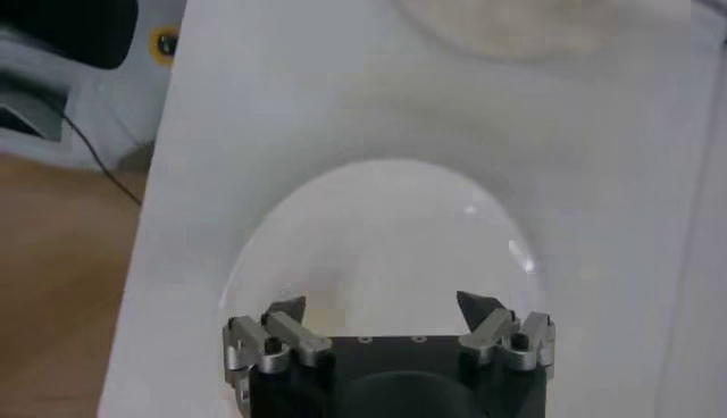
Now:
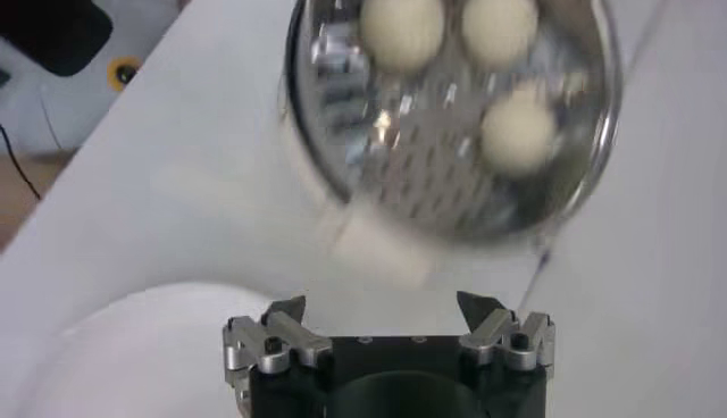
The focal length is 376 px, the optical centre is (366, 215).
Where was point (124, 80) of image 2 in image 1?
[168, 51]
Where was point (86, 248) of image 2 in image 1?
[224, 166]
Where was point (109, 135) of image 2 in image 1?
[200, 32]
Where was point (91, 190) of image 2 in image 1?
[204, 100]
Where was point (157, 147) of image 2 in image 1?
[253, 30]
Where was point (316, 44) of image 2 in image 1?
out of view
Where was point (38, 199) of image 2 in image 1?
[137, 207]
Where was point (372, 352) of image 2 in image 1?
on the gripper
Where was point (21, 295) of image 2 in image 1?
[182, 234]
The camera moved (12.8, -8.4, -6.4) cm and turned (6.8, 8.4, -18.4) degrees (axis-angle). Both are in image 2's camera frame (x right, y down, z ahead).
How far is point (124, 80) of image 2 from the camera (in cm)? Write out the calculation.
Match in image 1: (168, 51)
Lens distortion: small
Corrected for the turn = (168, 51) rotated by (-6.8, -8.4, 18.4) degrees = (165, 27)
Parallax in y = 27 - 80 = -53 px
Pixels from centre = 27 - 215 = -188 px
Depth = (focal length · move down - pixels from centre · move ahead) / parallax = (376 · (-8.4) - (-188) · (-6.4)) / (-53) = (-3158.4 - 1203.2) / (-53) = -4361.6 / (-53) = 82.3 cm
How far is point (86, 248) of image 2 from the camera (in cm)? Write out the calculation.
Match in image 1: (224, 166)
Lens distortion: small
Corrected for the turn = (224, 166) rotated by (-6.8, -8.4, 18.4) degrees = (178, 155)
Parallax in y = 155 - 248 = -93 px
Pixels from centre = 155 - 215 = -60 px
Depth = (focal length · move down - pixels from centre · move ahead) / parallax = (376 · (-8.4) - (-60) · (-6.4)) / (-93) = (-3158.4 - 384) / (-93) = -3542.4 / (-93) = 38.1 cm
